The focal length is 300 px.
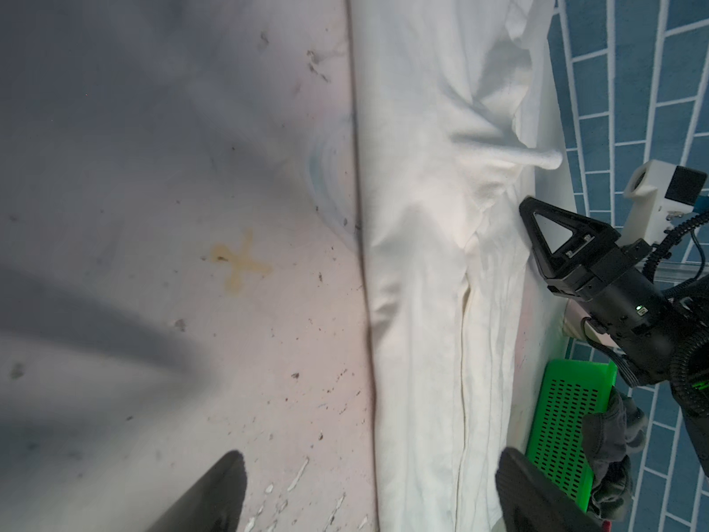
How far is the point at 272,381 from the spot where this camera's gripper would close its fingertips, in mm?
60

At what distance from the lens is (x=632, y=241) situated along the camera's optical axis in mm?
258

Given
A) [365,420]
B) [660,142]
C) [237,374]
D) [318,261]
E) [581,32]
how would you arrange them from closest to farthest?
[237,374], [318,261], [365,420], [581,32], [660,142]

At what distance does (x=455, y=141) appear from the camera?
183 millimetres

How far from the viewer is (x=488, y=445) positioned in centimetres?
28.4

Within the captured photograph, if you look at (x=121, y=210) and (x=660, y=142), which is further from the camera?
(x=660, y=142)

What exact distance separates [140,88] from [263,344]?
0.297ft

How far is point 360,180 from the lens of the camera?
0.156m

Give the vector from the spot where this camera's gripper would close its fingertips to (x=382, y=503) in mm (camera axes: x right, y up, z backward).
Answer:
(17, -101, -111)

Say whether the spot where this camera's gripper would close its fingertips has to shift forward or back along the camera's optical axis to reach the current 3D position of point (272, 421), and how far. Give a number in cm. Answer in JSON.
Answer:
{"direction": "forward", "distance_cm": 4.6}

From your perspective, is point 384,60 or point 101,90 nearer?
point 101,90

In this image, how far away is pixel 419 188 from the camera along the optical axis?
0.172m

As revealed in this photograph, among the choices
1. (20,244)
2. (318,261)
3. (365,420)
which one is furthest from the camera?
(365,420)

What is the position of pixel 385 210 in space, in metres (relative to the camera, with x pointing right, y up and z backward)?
(0.017, 0.026, -0.161)

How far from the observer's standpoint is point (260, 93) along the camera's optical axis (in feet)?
0.390

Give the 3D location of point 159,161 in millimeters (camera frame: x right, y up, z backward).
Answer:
(-60, 30, -99)

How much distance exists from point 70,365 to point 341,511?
164mm

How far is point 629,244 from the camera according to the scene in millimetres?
239

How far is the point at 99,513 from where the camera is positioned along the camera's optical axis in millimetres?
94

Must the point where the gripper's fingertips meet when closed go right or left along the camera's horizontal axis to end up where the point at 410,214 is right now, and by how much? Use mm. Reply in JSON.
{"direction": "right", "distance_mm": 29}

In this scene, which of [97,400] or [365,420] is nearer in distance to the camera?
[97,400]

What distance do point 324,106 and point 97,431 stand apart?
0.454 feet

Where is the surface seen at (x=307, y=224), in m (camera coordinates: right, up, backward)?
(-0.021, 0.017, -0.139)

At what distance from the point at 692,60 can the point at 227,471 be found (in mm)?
536

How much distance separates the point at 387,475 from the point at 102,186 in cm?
21.3

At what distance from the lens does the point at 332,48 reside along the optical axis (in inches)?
5.44

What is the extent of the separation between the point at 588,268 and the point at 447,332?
14.1 cm
